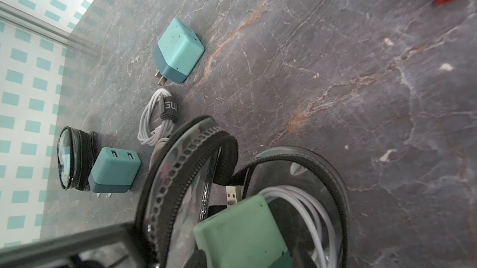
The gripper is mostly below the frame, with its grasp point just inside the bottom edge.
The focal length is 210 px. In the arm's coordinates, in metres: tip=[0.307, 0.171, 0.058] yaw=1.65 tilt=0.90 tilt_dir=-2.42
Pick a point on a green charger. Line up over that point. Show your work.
Green charger: at (237, 234)
Going straight down, the gripper lands at: (255, 263)
Gap right in the image ≈ -0.007 m
Gap up in the image ≈ 0.013 m
Image right, in the arm's axes = (cos(yaw), sin(yaw)) = (cos(1.65), sin(1.65)) = (-0.079, 0.997)
Image up, in the arm's axes = (-sin(yaw), cos(yaw)) = (-0.997, -0.079)
Move = gap right × image right + gap up × image up = -0.007 × (-0.079, 0.997) + 0.013 × (-0.997, -0.079) = (-0.012, -0.008) m
Goal = tip + move = (0.307, 0.171) + (-0.012, -0.008) = (0.295, 0.163) m
Distance to move = √((-0.012)² + (-0.008)²) = 0.014 m
Already lined up (within 0.02 m)? 0.014 < 0.02, so yes
